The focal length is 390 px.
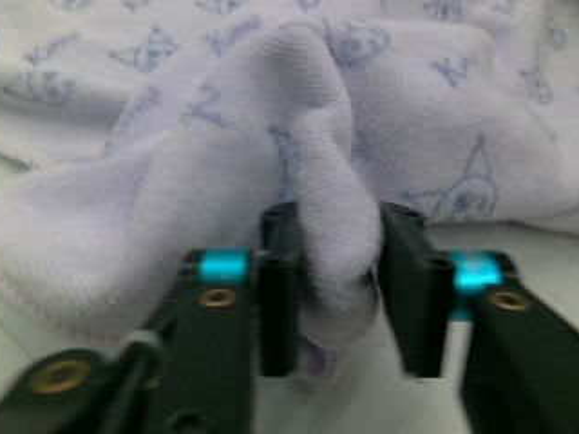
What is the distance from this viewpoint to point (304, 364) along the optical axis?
0.11 meters

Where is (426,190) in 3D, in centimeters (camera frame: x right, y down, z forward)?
(4.1, -0.8, 11.6)

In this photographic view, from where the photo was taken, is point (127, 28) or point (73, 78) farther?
point (127, 28)

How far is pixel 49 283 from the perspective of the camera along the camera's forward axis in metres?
0.09

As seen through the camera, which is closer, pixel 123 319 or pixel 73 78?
pixel 123 319

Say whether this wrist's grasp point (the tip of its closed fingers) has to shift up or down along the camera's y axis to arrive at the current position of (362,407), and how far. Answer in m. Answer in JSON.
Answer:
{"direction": "down", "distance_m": 0.049}

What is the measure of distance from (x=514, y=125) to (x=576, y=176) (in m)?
0.04

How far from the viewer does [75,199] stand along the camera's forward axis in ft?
0.34

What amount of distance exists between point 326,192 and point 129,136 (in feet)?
0.24

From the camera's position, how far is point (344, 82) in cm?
11.0

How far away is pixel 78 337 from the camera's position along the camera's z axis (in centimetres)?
9.5

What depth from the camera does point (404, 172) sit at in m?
0.12

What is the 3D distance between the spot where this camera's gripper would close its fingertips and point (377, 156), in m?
0.03

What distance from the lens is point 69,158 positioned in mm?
152

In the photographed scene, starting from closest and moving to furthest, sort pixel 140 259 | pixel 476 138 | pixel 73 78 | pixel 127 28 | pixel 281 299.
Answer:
pixel 281 299
pixel 140 259
pixel 476 138
pixel 73 78
pixel 127 28

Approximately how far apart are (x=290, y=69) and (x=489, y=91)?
0.222 ft

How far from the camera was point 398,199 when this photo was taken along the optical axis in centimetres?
11.8

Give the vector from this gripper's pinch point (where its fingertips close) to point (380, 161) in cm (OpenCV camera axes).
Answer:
(1.4, -2.4, 0.3)

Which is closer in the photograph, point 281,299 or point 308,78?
point 281,299

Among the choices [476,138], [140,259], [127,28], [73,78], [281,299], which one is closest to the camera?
[281,299]

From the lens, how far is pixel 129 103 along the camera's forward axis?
0.14 metres

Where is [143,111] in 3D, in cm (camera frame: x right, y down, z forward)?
(-4.9, -3.6, 13.4)

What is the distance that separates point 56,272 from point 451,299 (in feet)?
0.28

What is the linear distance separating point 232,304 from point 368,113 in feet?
0.23

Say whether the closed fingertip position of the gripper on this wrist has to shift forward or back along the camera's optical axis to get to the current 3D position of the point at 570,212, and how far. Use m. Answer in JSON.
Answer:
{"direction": "forward", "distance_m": 0.027}

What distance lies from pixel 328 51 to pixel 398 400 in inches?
4.01

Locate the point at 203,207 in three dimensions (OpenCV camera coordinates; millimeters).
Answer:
(-21, -2, 99)
